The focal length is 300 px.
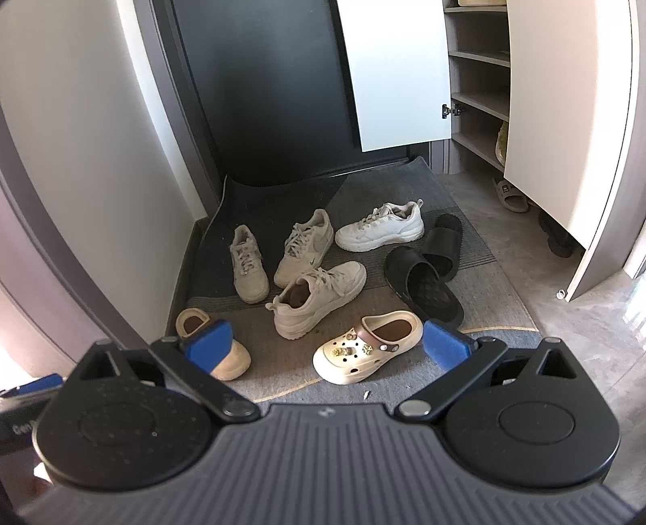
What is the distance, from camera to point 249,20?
88.4 cm

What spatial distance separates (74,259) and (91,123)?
360 millimetres

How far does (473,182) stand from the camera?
1147 mm

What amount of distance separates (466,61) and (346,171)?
0.736 m

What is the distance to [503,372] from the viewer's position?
78 millimetres

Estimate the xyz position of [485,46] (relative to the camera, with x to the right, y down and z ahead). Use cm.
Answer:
(60.6, -80.2, 85.2)

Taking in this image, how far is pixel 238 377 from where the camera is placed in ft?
2.219

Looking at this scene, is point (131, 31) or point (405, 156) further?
point (405, 156)

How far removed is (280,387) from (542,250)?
88.1cm

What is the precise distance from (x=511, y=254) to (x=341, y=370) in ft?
2.094

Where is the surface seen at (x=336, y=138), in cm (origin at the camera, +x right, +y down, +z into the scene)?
(3.1, -50.5, 127.0)

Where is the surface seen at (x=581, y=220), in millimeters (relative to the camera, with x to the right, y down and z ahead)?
(622, -80, 548)

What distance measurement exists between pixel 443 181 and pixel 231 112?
0.935 m

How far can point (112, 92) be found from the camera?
2.033 feet

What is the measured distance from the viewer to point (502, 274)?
770 mm

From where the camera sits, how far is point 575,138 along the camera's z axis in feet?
1.597

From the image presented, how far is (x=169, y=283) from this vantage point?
0.848 meters

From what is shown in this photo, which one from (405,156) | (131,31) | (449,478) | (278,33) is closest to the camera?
(449,478)

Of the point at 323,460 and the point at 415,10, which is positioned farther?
the point at 415,10

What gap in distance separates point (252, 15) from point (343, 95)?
520 mm

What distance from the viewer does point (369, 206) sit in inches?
44.32

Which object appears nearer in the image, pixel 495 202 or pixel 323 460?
pixel 323 460

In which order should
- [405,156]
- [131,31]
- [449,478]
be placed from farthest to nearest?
[405,156], [131,31], [449,478]
